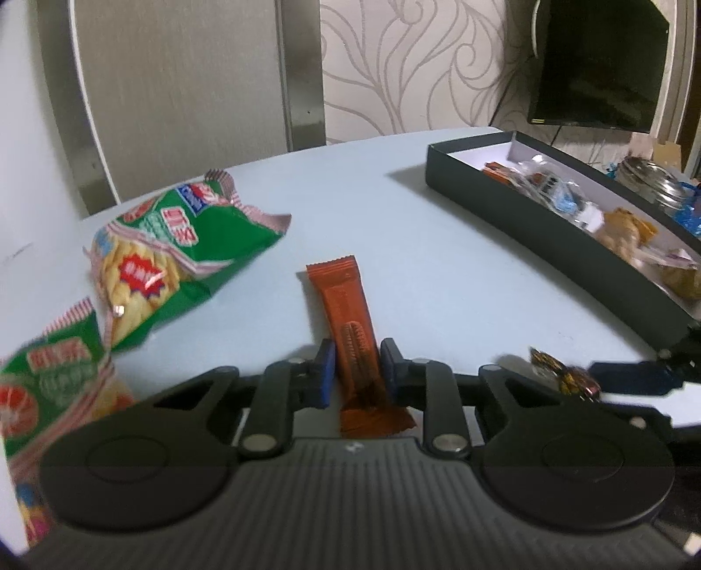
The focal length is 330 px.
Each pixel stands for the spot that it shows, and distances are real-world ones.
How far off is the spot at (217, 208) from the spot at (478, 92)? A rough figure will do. The real-world distance between the spot at (478, 92) and the spot at (217, 208) is approximately 60 centimetres.
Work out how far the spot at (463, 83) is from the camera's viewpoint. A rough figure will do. The spot at (463, 83) lies at roughly 54 centimetres from the camera.
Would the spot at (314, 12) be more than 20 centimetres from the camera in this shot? yes
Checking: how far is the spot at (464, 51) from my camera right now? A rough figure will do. The depth of the spot at (464, 51) is 49 centimetres.
